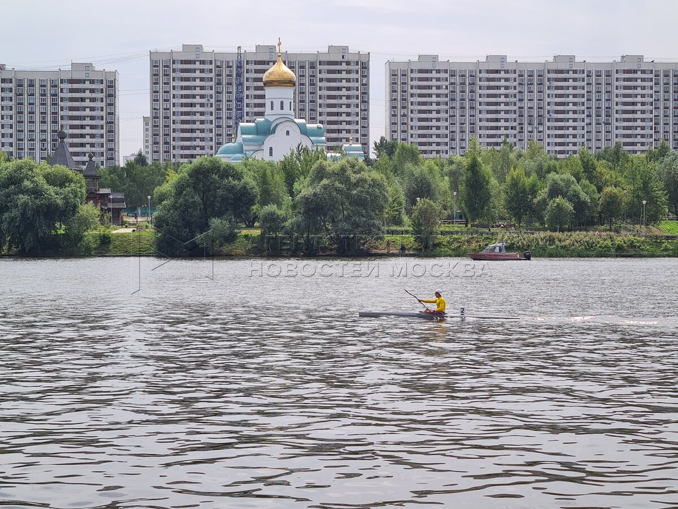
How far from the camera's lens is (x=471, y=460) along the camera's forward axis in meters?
16.5

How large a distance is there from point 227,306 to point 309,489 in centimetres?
3494

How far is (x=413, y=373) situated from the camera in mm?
26016

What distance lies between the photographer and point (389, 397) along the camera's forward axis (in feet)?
73.2

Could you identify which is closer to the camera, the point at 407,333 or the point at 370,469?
the point at 370,469

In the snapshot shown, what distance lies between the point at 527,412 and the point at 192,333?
62.3 ft

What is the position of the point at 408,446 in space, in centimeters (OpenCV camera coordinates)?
(137, 380, 1741)

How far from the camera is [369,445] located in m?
17.5

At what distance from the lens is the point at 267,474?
50.8 feet

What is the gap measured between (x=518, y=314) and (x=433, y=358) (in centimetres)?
1607

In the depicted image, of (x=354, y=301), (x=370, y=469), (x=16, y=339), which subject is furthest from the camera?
(x=354, y=301)

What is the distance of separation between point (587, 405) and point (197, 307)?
3051cm

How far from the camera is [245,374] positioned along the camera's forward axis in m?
25.8

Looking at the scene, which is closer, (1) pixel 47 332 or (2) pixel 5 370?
(2) pixel 5 370

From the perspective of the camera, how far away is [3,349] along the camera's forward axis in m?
31.1

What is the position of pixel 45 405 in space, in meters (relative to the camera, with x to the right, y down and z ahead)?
(-7.09, 3.65, 21.23)

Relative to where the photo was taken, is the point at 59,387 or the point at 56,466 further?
the point at 59,387

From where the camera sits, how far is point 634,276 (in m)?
74.9

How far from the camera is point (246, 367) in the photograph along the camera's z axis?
27.0 metres

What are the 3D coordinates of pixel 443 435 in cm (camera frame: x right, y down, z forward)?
(216, 375, 1825)

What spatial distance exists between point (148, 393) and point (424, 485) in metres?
10.2

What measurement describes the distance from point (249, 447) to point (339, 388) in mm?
6547

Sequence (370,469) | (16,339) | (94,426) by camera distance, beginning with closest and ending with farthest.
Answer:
(370,469) → (94,426) → (16,339)
